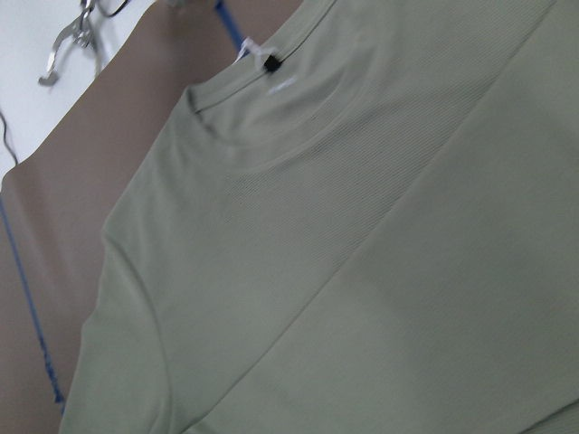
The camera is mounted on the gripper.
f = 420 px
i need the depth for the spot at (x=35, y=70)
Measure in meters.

around 0.71 meters

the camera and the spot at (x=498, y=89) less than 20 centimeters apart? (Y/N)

N

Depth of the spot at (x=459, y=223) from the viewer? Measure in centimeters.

around 27 centimeters

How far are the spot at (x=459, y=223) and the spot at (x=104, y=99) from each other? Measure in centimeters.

around 38 centimeters

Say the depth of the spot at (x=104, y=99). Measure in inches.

around 18 inches

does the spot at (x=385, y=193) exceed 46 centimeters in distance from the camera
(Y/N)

N

